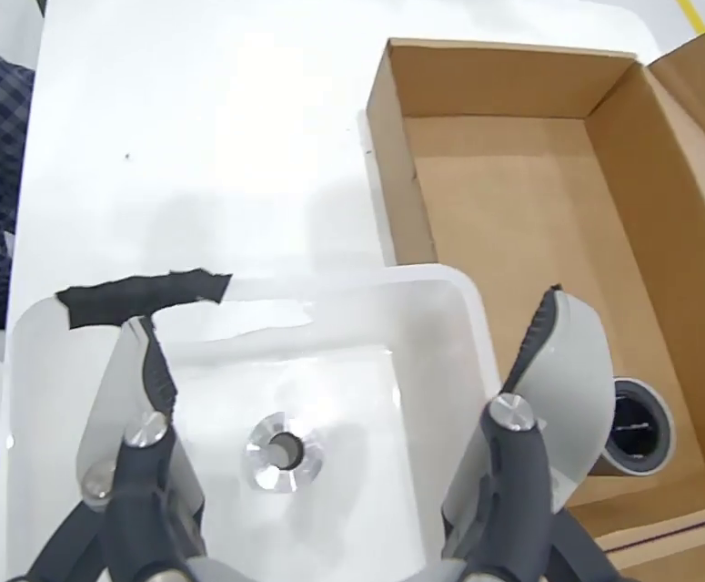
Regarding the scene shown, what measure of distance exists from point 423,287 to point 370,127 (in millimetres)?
194

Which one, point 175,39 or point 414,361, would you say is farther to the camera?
point 175,39

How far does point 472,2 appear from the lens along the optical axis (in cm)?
42.9

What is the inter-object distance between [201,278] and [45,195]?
0.194m

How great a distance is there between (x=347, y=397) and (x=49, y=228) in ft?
0.736

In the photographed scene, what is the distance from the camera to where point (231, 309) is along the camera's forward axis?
196mm

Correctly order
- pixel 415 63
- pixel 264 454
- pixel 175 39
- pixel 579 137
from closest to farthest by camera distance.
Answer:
pixel 264 454 < pixel 415 63 < pixel 175 39 < pixel 579 137

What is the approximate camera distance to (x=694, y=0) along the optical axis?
1.745 m

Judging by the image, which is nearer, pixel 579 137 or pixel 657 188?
pixel 657 188

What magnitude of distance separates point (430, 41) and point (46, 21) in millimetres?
308

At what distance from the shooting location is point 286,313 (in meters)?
0.213

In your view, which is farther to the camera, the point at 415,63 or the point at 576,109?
the point at 576,109

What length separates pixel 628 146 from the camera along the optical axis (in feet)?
1.154

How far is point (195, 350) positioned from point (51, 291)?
0.105 m

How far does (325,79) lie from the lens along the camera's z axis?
36.2 centimetres

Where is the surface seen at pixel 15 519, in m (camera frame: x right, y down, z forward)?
(-0.120, 0.081, 0.144)

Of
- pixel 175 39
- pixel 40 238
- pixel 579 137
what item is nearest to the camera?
pixel 40 238

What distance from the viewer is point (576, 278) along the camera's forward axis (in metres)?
0.332

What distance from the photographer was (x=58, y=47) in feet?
1.094

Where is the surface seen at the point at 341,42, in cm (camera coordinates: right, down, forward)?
(-1.1, -21.5, 37.9)

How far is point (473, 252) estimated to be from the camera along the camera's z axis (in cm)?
32.3

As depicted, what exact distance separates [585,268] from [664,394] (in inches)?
4.28

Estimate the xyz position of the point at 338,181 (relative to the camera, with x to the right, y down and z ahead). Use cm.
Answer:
(-1.2, -8.1, 32.9)
